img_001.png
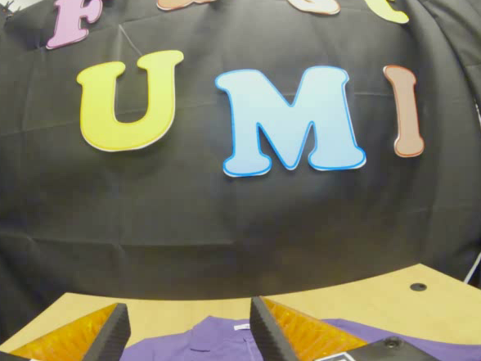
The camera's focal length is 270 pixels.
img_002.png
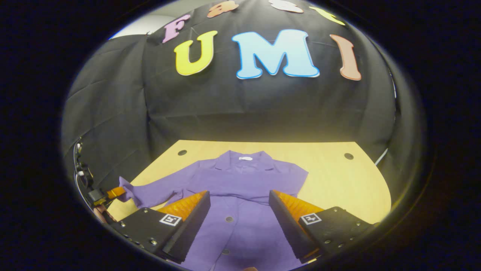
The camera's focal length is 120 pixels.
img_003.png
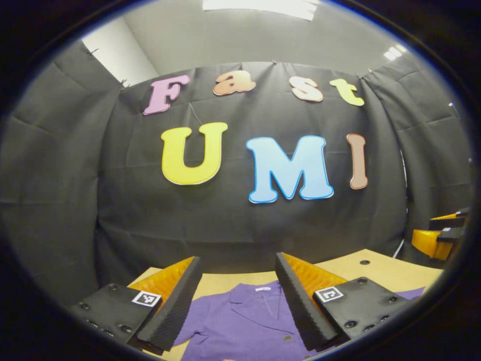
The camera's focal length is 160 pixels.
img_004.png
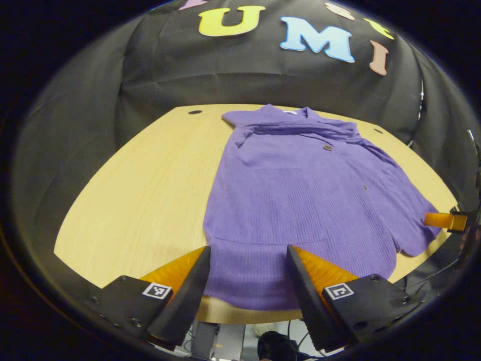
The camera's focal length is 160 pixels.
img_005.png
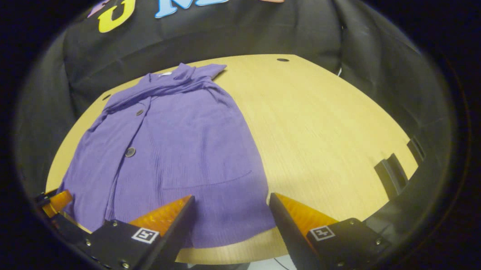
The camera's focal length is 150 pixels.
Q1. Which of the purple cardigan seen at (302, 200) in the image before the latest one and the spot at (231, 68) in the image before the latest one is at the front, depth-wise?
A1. purple cardigan seen at (302, 200) in the image before the latest one

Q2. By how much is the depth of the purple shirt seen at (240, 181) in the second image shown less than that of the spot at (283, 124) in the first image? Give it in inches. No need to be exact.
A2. 11

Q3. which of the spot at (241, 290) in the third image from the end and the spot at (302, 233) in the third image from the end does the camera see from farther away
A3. spot at (302, 233) in the third image from the end

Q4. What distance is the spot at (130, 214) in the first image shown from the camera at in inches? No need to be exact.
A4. 26

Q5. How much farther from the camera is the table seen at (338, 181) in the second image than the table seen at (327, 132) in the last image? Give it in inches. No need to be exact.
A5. 3

